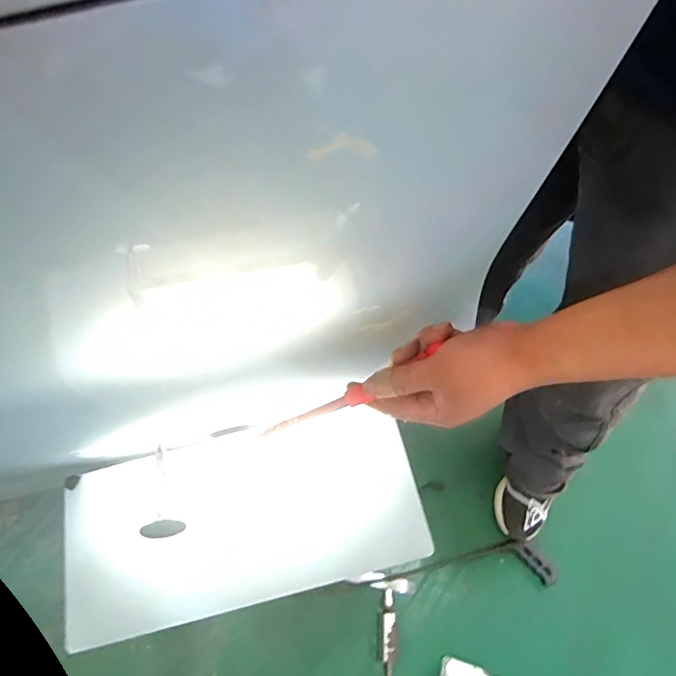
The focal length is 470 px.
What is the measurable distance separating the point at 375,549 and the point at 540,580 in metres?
0.68

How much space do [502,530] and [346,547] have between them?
622 millimetres

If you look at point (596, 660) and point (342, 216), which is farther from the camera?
point (596, 660)

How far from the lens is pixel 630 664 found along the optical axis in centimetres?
98.8

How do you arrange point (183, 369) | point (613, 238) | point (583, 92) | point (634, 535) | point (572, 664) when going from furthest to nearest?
point (634, 535), point (572, 664), point (613, 238), point (183, 369), point (583, 92)

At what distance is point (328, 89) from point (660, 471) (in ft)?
4.27

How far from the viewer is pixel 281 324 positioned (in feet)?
1.47

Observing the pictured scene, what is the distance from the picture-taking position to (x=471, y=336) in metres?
0.39

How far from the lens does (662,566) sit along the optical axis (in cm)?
110.2

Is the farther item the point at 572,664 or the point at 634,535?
the point at 634,535

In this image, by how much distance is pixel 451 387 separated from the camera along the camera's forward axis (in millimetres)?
386

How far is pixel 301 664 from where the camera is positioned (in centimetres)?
93.4

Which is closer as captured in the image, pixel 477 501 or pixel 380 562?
pixel 380 562

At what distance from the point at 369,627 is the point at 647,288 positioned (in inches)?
35.85

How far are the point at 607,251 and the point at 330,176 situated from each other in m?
0.31

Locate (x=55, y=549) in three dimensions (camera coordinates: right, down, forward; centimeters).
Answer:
(-62.1, 46.6, 102.8)

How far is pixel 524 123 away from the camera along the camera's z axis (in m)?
0.38

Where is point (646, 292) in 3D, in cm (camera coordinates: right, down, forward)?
(21.8, -3.2, 33.0)

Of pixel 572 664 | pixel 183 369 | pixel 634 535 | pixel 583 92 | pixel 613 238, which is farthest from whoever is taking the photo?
pixel 634 535

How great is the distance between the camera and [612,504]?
1.20 m

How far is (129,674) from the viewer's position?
902 mm

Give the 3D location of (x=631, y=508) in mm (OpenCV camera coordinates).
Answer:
(747, 435, 1187)

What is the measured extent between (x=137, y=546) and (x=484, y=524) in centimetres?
79.3
